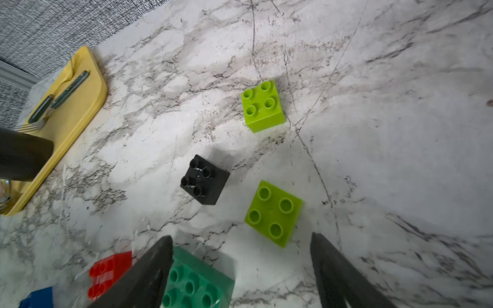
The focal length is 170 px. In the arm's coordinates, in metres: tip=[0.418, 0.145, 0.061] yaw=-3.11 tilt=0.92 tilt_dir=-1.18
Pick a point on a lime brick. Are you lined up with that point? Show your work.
Lime brick: pixel (274, 211)
Where the gripper would land if it went straight down: (265, 240)
Gap right in the image: about 0.014 m
Gap up in the image: about 0.019 m
Image right, in the arm's axes = (cos(yaw), sin(yaw)) = (cos(-3.11), sin(-3.11)) = (-1.000, -0.032)
Image up, in the arm's axes = (-sin(yaw), cos(yaw)) = (0.032, -1.000)
Move = gap right * image right + gap up * image up = 0.014 * (-1.000, -0.032) + 0.019 * (0.032, -1.000) = (-0.013, -0.019) m
Target = tip + move = (0.418, 0.145) + (-0.013, -0.019) = (0.405, 0.126) m
Length of the move = sqrt((-0.013)^2 + (-0.019)^2) = 0.023 m
Lined up (within 0.02 m)? 0.023 >= 0.02, so no
